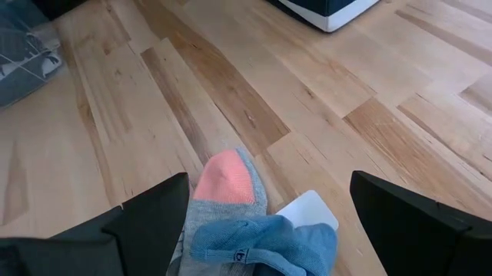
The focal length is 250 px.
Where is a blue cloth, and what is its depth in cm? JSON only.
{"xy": [258, 240], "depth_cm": 16.3}
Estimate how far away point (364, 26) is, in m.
0.283
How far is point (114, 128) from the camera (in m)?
0.295
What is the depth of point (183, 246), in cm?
18.7
